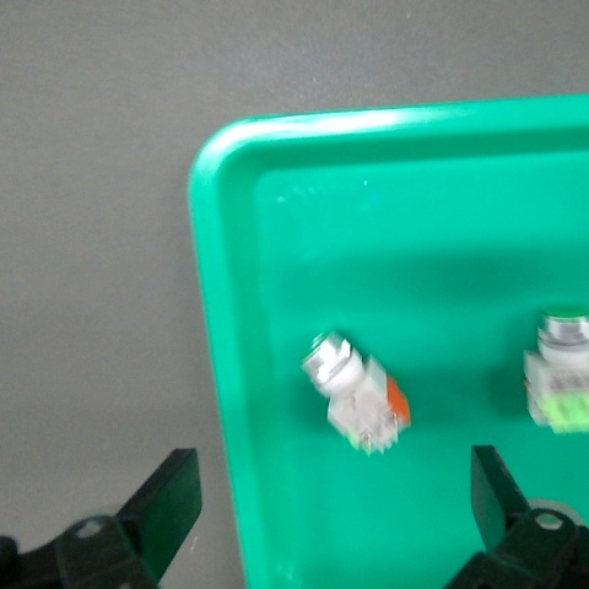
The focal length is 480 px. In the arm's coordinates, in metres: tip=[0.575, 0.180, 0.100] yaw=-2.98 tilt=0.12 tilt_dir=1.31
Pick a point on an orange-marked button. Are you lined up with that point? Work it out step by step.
Orange-marked button: at (361, 395)
Spot straight below the gripper: (354, 387)
Gap right in the image ~ 0.003 m
Gap up in the image ~ -0.005 m
Image right, in the arm's axes = (cos(yaw), sin(yaw)) = (cos(-2.98), sin(-2.98)) = (-0.987, -0.161)
Image up, in the arm's axes = (-sin(yaw), cos(yaw)) = (0.161, -0.987)
Move = gap right * image right + gap up * image up = 0.003 * (-0.987, -0.161) + (-0.005) * (0.161, -0.987) = (-0.004, 0.004) m
Target = tip + move = (0.575, 0.180) + (-0.004, 0.004) = (0.571, 0.184) m
Distance to move = sqrt((-0.004)**2 + 0.004**2) = 0.006 m
Lined up (within 0.02 m)? 0.006 < 0.02, so yes
